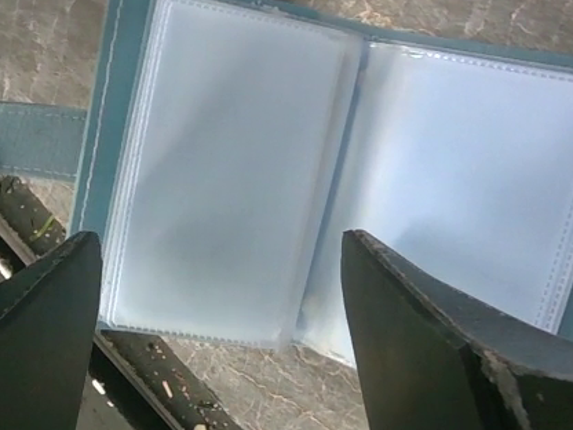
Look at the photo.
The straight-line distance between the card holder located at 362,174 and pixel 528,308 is 6 cm.
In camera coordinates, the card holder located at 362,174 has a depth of 18 cm.
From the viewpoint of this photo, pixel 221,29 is 15 cm away.
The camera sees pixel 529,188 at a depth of 16 cm.
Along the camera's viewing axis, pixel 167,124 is 16 cm out.
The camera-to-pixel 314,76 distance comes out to 16 cm.
